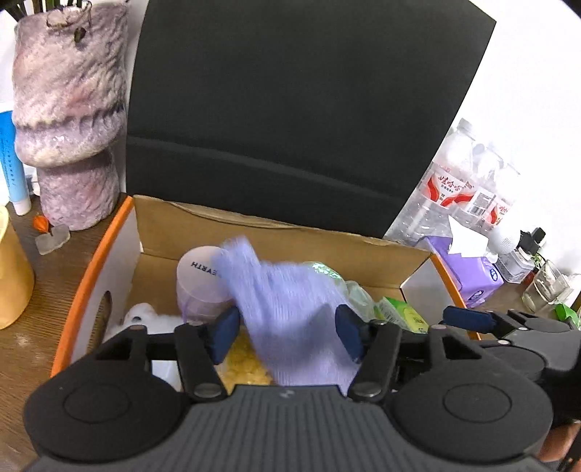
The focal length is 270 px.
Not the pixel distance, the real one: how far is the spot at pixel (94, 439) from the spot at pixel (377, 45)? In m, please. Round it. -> 0.23 meters
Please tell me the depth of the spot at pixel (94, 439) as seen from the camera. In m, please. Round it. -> 0.03 meters, roughly.
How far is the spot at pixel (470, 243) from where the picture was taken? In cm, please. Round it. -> Maybe 32 centimeters.
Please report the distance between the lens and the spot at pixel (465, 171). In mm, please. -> Close to 296 millimeters.
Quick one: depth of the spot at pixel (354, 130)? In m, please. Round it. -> About 0.19 meters from the camera.
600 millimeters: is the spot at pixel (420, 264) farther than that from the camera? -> no
